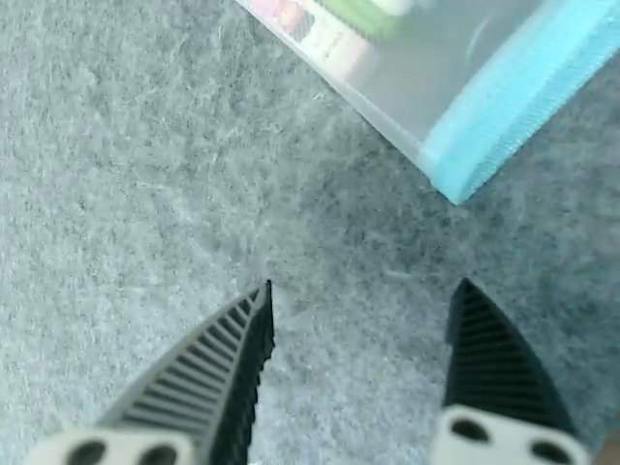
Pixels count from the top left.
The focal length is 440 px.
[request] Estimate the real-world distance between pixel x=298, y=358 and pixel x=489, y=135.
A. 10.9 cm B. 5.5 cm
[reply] A
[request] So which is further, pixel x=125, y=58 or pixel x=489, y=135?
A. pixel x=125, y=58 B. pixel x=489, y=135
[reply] A
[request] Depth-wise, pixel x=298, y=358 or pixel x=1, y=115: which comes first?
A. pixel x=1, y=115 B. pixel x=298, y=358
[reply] B
